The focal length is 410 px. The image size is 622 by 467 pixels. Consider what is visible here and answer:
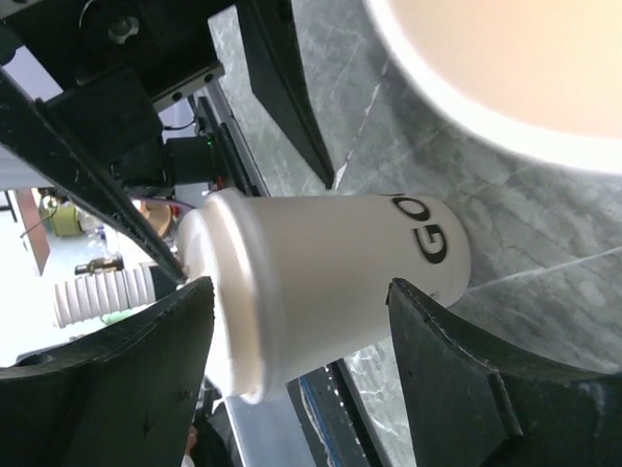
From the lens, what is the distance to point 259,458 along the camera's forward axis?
2.132 ft

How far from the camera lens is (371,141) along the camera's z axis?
9.91 inches

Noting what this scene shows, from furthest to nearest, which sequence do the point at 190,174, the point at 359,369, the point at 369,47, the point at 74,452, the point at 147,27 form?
the point at 190,174 → the point at 359,369 → the point at 369,47 → the point at 147,27 → the point at 74,452

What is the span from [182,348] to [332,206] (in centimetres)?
8.4

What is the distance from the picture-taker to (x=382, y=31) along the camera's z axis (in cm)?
22.5

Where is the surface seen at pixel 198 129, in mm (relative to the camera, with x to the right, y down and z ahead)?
(-158, -147, 579)

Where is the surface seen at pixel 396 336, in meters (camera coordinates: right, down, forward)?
(0.028, 0.034, 0.133)

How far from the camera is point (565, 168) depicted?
0.481ft

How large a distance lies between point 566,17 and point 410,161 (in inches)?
3.81

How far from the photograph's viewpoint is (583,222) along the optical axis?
0.143m

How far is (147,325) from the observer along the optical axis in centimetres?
9.7

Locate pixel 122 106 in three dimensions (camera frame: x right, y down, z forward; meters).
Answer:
(-0.087, -0.059, 0.190)

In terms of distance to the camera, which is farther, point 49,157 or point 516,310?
point 516,310

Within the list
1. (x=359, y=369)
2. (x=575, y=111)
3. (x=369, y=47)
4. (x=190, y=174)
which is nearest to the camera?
(x=575, y=111)

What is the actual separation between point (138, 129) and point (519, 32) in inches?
6.90

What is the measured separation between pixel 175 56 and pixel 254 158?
0.247m

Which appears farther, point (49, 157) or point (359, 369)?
point (359, 369)

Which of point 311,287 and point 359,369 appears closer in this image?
point 311,287

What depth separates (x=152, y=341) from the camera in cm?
9.2

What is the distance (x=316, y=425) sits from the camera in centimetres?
39.5

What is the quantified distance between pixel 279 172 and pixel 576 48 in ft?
0.931

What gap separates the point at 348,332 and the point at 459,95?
11.7cm

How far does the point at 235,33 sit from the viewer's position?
444mm
